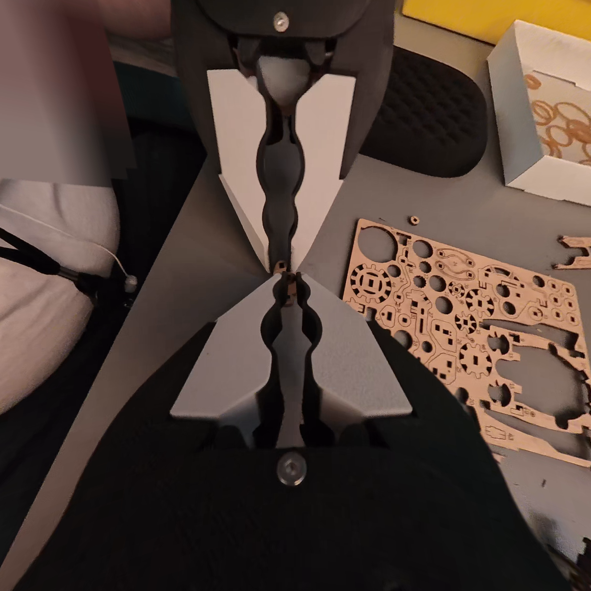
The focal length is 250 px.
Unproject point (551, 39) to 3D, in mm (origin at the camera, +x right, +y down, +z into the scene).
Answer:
(269, -269, 261)

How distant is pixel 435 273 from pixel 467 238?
51 millimetres

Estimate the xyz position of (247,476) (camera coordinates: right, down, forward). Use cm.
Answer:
(-1.0, 3.6, 4.9)

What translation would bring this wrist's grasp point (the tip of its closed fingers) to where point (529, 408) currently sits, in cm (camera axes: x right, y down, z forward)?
(15.2, 8.6, 0.6)

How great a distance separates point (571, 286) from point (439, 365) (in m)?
0.140

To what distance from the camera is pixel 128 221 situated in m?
0.301

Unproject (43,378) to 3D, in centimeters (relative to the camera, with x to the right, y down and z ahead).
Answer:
(-22.4, 7.4, 22.1)

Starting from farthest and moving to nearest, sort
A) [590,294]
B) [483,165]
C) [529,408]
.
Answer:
[483,165]
[590,294]
[529,408]

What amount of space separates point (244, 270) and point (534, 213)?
25.8 centimetres

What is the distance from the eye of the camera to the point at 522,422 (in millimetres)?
160

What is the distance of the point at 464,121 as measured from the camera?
0.216 m

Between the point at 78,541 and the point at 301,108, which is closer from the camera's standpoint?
the point at 78,541

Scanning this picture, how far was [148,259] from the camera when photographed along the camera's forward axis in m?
0.296

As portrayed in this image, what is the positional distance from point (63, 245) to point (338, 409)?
9.99 inches

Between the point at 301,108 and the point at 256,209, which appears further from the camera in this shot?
the point at 256,209

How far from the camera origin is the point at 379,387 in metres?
0.071

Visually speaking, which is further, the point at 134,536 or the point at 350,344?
the point at 350,344

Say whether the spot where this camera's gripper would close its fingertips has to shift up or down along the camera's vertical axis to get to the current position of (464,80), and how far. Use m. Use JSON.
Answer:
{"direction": "up", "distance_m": 0.191}

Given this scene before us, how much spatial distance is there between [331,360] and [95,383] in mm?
136

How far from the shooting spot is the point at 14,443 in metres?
0.214

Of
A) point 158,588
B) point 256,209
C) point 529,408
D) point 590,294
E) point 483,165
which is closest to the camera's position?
point 158,588

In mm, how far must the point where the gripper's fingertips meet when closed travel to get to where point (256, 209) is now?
43

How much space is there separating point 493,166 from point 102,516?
331mm

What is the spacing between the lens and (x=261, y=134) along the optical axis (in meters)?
0.118

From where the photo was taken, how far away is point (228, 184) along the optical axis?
0.129 meters

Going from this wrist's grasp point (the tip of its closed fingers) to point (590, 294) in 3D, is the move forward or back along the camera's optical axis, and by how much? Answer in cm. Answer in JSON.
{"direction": "forward", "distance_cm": 4.7}

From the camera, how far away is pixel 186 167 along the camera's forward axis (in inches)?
13.02
